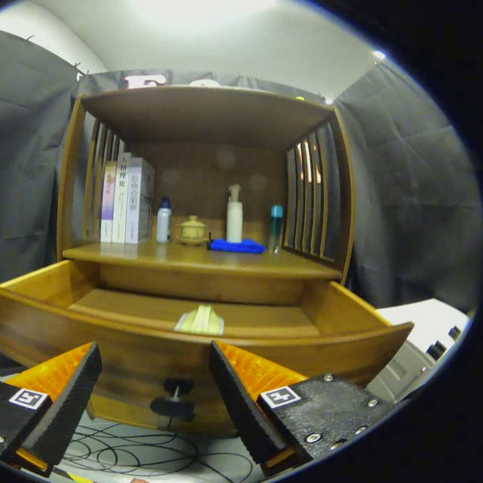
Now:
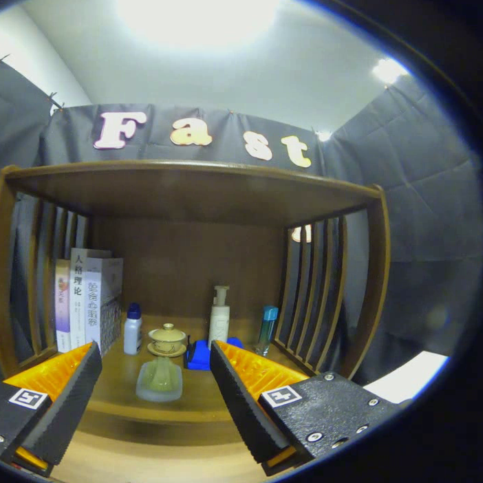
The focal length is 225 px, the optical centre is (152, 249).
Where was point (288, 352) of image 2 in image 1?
[296, 250]
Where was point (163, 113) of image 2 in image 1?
[180, 76]
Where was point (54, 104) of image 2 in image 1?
[79, 72]
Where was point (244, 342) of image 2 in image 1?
[258, 243]
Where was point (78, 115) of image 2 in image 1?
[103, 79]
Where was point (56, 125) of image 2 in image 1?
[84, 88]
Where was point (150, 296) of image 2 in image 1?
[177, 200]
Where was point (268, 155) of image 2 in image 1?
hidden
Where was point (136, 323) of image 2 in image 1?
[167, 212]
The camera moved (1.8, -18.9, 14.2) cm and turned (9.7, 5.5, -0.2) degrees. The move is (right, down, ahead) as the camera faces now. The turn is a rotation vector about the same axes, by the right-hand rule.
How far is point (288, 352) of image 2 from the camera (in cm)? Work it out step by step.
Same point in image 1: (296, 250)
Lens distortion: too large to triangulate
Depth by eye ≈ 40.5 cm
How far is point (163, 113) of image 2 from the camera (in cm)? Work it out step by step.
Same point in image 1: (180, 76)
Lens distortion: too large to triangulate
Depth by eye ≈ 108.1 cm
